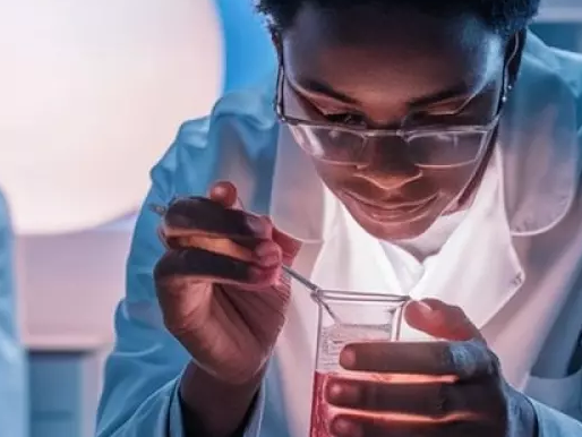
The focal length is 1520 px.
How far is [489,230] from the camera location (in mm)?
1662

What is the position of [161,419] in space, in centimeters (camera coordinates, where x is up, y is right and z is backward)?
(-19, -12, -141)

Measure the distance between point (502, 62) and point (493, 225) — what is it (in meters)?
0.31

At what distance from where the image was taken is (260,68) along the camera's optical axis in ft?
15.9

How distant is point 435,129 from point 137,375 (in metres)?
0.46

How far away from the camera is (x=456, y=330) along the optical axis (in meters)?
1.26

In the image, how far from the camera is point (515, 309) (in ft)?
5.45

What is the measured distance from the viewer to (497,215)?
166 cm

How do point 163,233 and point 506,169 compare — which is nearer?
point 163,233

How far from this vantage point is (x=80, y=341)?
5.47 meters

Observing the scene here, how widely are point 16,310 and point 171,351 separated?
3.34 metres

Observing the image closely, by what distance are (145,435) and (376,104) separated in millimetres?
392

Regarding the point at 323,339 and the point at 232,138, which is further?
the point at 232,138

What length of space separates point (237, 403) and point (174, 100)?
9.78 ft

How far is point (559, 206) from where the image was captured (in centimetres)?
162

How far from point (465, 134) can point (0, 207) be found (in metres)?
3.48

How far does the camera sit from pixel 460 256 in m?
1.67

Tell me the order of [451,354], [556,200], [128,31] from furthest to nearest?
[128,31]
[556,200]
[451,354]

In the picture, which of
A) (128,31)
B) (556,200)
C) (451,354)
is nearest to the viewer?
(451,354)

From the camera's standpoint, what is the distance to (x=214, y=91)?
4374 mm

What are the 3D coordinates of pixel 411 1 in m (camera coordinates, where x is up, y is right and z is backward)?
(0.18, 0.10, -1.30)

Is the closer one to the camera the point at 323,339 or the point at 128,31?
the point at 323,339

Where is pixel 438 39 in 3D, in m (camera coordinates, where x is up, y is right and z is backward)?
(0.15, 0.12, -1.30)
